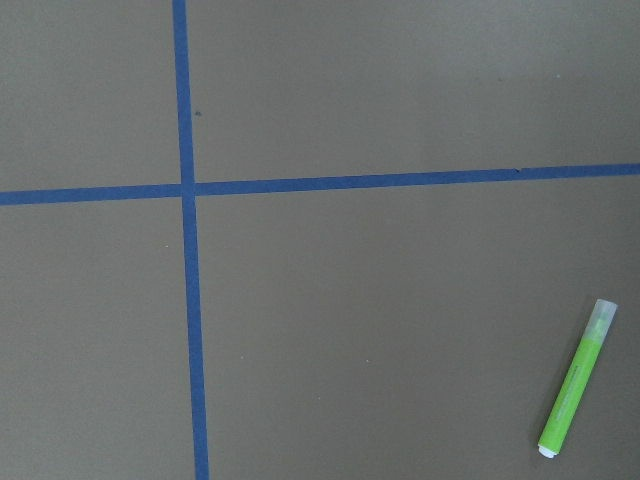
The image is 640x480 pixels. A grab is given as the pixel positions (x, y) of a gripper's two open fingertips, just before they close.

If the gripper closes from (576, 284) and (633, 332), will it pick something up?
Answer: No

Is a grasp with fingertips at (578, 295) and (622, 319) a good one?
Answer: No

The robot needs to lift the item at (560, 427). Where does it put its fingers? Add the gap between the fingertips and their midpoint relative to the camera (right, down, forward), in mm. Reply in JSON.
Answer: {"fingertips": [[552, 364], [592, 385]], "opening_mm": 40, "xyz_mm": [211, 112, 388]}

